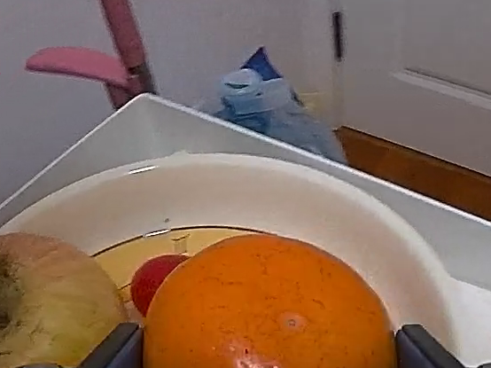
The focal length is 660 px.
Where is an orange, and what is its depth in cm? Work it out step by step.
Position in the image: (268, 348)
Edges: (144, 359), (394, 359)
Size in the image = 394 - 144 = 250 px
Real size ~ 4.9 cm
Depth = focal length * real size / size in the image = 660 * 4.9 / 250 = 12.9 cm
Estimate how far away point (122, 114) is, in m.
0.311
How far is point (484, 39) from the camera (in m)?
1.164
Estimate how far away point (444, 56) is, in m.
1.242
